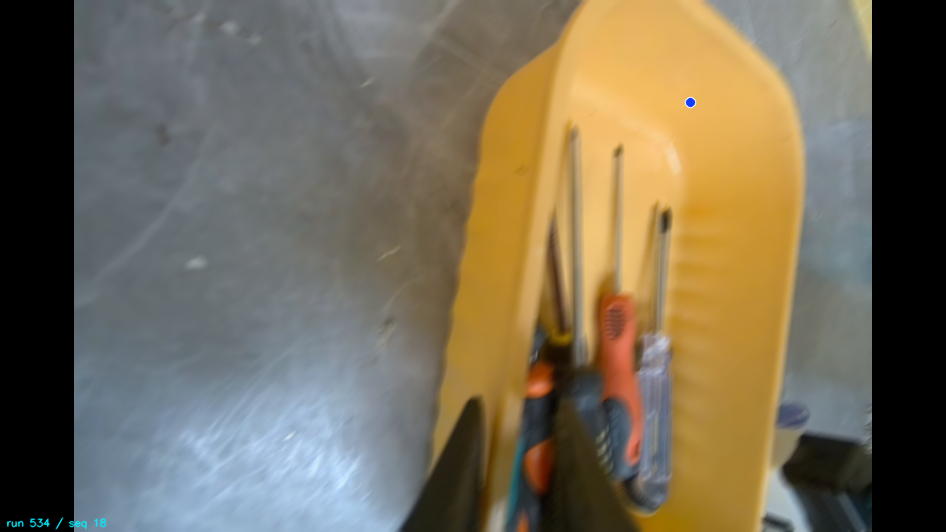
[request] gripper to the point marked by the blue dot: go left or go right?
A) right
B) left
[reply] A
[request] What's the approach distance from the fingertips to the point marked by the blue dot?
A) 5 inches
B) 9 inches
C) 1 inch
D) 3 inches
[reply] A
